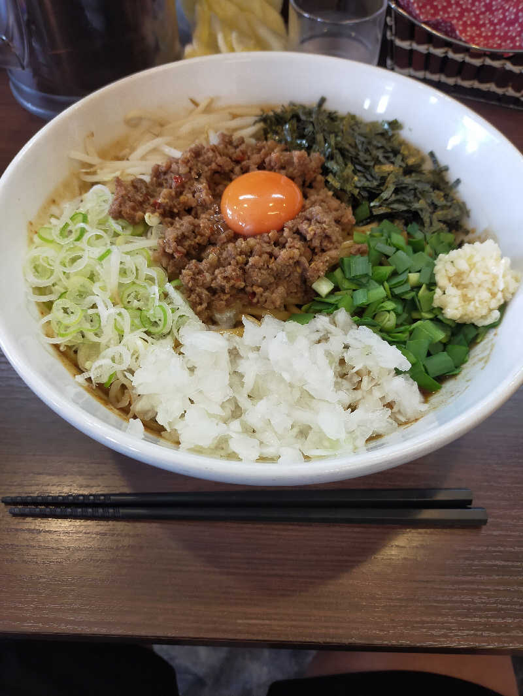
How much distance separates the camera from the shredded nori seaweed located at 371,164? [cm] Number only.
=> 36.7
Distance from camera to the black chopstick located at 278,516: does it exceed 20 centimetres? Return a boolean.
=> True
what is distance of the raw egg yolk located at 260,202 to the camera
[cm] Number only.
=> 34.1
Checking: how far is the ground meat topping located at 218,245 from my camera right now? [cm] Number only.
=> 33.9
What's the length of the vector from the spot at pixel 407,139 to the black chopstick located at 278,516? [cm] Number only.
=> 21.8
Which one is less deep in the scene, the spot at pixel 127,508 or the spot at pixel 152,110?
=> spot at pixel 127,508
